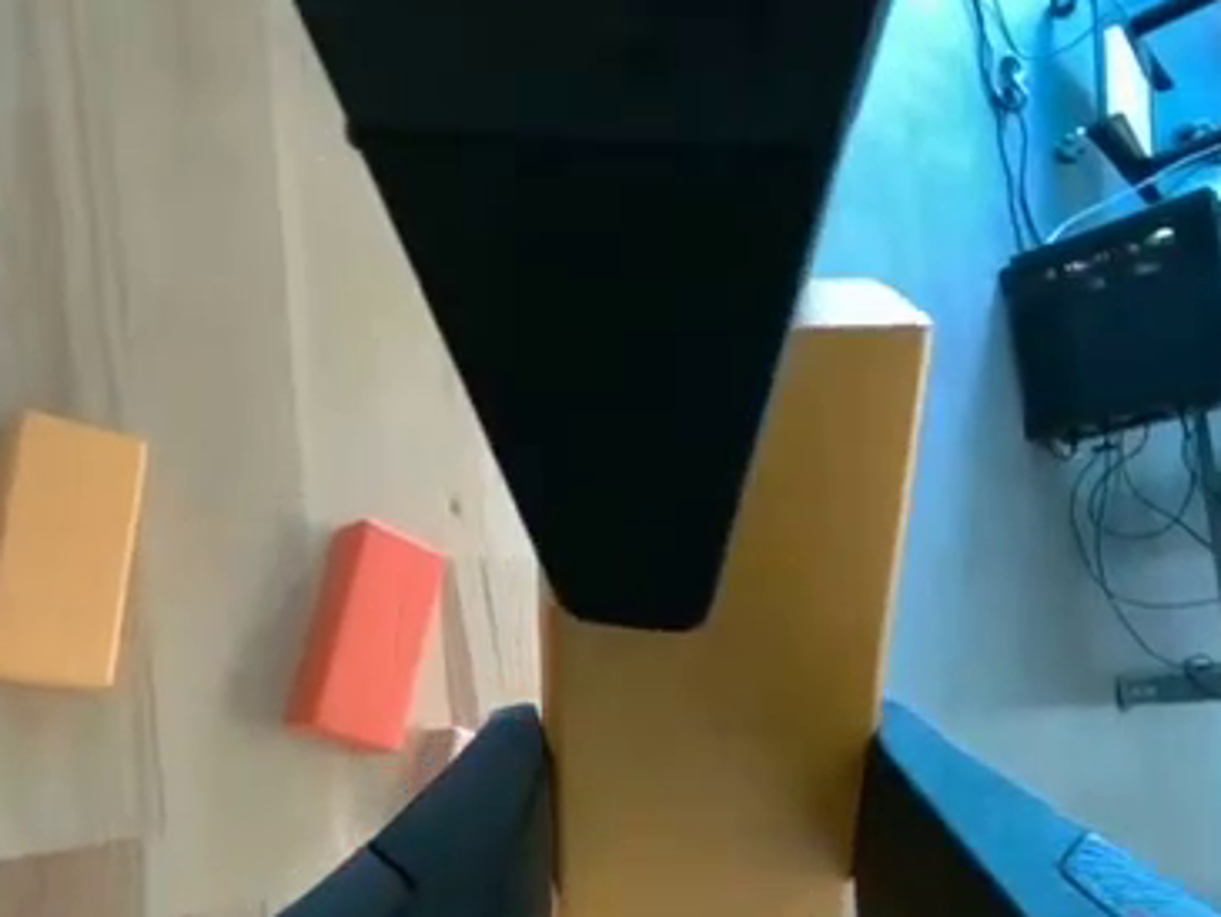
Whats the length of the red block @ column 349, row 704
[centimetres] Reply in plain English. Probably 6.1 cm.
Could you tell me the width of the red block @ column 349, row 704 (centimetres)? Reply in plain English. Probably around 3.2 cm.
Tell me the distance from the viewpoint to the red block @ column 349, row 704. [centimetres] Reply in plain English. Roughly 29.4 cm.
